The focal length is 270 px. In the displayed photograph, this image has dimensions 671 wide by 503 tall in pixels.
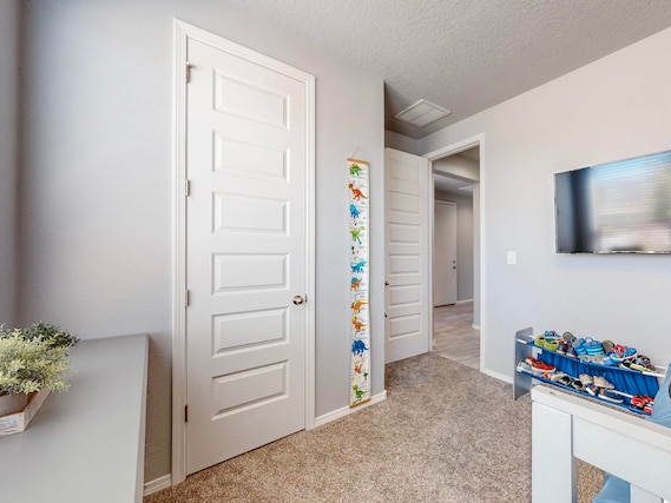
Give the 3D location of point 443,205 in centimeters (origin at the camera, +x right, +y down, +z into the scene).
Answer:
(250, -107, 651)

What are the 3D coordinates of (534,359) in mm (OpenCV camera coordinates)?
(1649, 905, 2359)

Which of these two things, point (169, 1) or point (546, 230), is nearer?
point (169, 1)

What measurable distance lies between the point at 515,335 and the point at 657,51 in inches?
86.4

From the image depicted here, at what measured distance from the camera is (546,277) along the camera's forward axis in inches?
97.0

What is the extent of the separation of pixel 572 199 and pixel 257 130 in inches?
96.0

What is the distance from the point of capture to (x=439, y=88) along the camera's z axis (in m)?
2.54

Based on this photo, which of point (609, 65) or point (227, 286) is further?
point (609, 65)

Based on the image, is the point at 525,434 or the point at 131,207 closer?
the point at 131,207

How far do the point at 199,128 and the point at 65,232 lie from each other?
0.82 metres

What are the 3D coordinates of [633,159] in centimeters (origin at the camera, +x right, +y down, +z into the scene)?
(201, -62, 195)

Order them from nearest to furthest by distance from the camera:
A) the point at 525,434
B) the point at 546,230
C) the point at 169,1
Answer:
the point at 169,1
the point at 525,434
the point at 546,230

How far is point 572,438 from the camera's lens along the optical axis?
0.63m

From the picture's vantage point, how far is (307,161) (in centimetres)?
190

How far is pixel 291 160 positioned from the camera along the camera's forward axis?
1.83m

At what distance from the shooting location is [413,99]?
2.72m

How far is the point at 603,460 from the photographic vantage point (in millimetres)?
593

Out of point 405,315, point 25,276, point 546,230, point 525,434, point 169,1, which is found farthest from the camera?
point 405,315

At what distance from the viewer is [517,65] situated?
88.2 inches

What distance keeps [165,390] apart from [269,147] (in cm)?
151

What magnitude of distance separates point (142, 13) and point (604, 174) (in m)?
3.10

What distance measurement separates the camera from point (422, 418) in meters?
2.05

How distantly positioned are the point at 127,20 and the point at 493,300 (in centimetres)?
344
